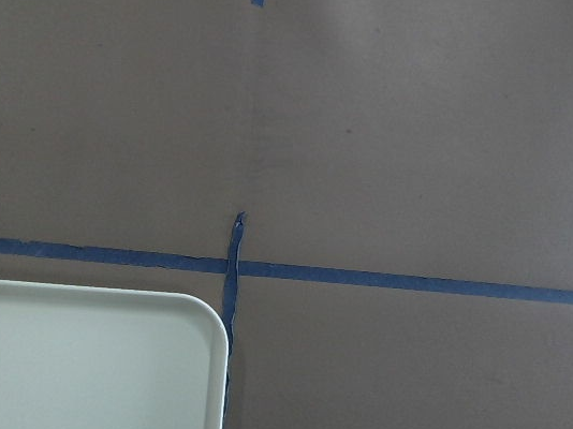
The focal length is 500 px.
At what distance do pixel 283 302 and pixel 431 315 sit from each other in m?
0.106

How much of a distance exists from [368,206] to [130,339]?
0.188m

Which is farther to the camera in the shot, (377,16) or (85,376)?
(377,16)

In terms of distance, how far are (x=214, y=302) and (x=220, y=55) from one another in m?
0.184

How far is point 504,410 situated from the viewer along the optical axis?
34.6cm

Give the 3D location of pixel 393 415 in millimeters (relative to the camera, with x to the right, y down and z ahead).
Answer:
(71, 134, 332)

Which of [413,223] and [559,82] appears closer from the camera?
[413,223]

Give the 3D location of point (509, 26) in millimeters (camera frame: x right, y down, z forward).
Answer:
(188, -159, 427)

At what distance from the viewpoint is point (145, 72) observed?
362 millimetres

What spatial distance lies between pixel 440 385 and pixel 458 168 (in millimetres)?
161

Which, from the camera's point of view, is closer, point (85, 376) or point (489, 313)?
point (85, 376)

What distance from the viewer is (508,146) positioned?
0.398m

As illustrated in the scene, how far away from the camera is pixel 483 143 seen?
395 millimetres

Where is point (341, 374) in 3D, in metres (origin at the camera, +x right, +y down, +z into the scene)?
(0.037, 0.107, 0.333)

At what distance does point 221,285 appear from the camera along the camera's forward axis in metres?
0.334

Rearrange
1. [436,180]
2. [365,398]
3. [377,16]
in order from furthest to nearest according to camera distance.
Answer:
[377,16] > [436,180] > [365,398]

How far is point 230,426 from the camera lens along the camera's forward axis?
0.313 metres

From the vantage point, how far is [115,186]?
338mm

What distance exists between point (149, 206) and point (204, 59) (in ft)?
0.392

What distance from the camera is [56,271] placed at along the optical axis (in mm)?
318

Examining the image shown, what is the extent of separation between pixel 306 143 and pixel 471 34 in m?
0.175

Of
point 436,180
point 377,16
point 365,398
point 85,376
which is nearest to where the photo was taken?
point 85,376

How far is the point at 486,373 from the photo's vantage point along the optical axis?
35.0cm
